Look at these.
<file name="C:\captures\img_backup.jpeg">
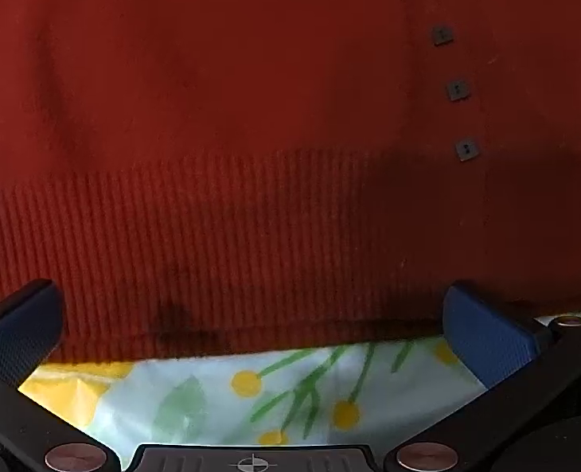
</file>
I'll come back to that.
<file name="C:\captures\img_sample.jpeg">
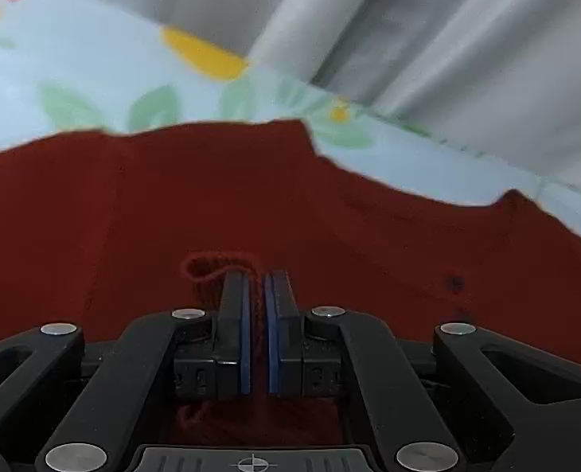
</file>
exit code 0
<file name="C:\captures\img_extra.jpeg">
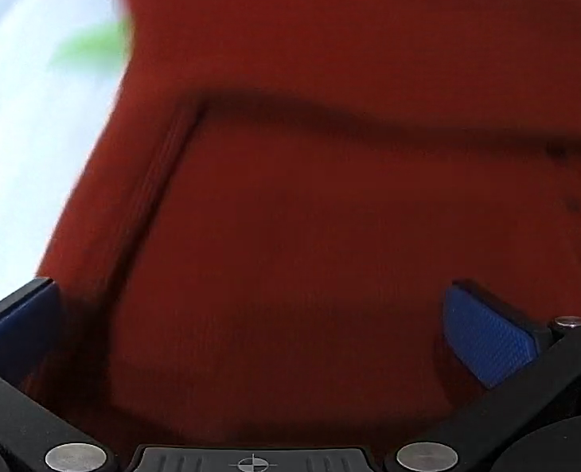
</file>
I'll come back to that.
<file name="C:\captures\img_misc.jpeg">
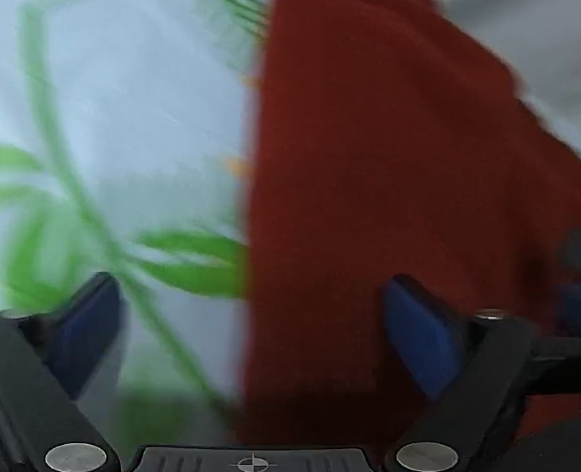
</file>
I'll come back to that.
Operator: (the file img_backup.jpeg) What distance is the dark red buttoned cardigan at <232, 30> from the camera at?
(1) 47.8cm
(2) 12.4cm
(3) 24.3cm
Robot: 3
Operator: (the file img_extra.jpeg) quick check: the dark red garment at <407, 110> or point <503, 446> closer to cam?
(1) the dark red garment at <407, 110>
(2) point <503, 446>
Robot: 2
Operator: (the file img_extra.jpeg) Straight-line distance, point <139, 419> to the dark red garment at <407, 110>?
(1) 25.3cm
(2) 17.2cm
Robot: 2
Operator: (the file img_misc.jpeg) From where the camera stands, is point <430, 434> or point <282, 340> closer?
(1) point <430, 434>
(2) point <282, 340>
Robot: 1
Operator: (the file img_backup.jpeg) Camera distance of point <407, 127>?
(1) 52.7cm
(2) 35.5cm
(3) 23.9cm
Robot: 3
